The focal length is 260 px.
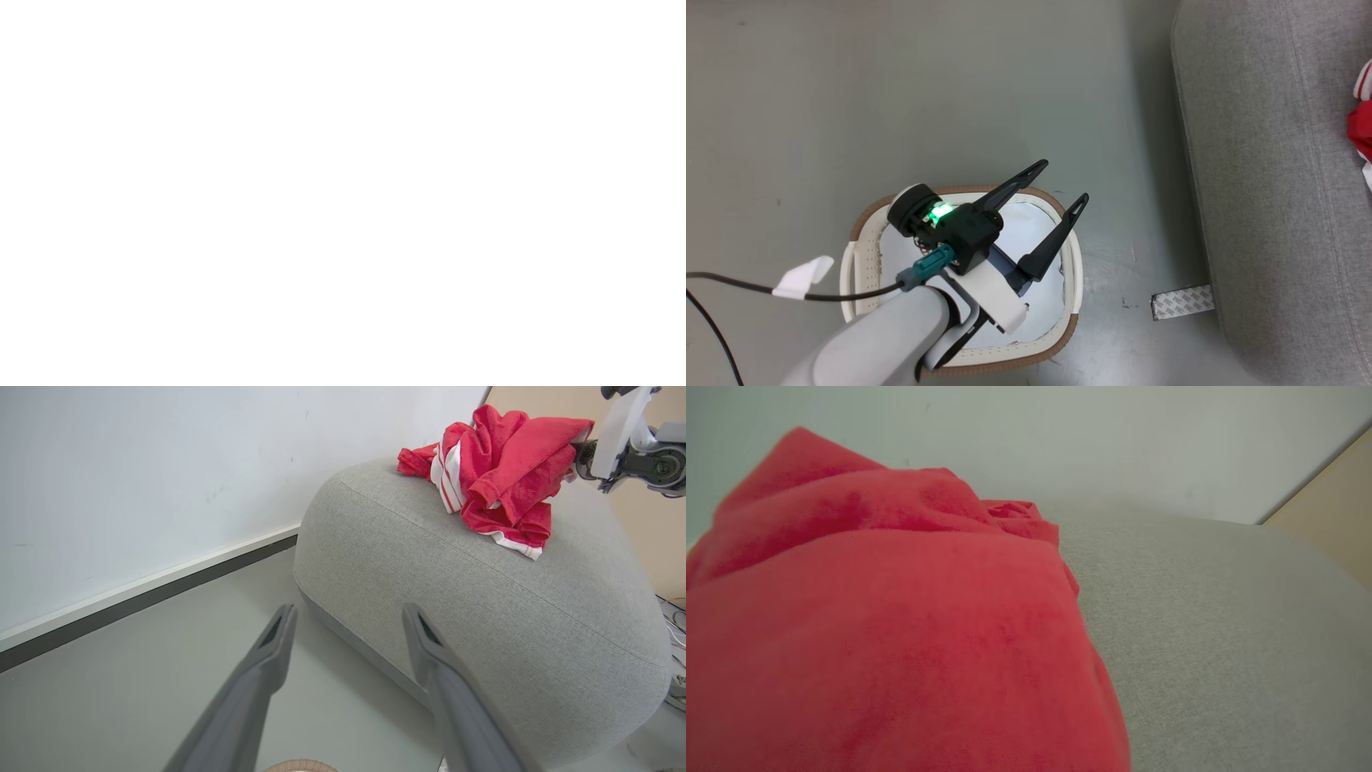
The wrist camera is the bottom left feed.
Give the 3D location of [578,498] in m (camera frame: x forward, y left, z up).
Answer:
(0.525, -0.494, 0.194)

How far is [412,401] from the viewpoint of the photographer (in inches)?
33.12

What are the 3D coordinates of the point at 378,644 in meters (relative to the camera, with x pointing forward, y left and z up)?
(0.445, -0.061, -0.092)

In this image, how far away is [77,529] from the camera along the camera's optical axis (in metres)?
0.369

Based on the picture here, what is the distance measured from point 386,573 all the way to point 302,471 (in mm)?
431

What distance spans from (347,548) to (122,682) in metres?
0.435

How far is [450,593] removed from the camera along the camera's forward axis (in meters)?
0.338

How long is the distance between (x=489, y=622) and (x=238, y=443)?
0.527 metres

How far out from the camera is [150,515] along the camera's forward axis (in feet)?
1.452

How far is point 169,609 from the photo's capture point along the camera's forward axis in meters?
0.540

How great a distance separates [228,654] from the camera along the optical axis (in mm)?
504

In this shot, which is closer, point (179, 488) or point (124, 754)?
point (124, 754)

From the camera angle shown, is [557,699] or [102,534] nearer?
[557,699]

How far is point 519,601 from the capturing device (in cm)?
30.8

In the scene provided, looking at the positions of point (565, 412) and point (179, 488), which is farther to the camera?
point (565, 412)

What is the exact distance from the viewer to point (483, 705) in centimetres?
6.3

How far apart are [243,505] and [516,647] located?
578 mm

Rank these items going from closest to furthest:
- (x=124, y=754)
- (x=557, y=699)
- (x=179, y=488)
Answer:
(x=557, y=699) < (x=124, y=754) < (x=179, y=488)

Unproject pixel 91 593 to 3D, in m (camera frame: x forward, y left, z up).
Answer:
(0.435, 0.438, -0.005)

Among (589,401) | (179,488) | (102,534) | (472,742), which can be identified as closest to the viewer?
(472,742)

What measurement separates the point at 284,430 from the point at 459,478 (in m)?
0.409

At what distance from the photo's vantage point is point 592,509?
0.495 meters

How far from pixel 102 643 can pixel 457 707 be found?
1.994 feet
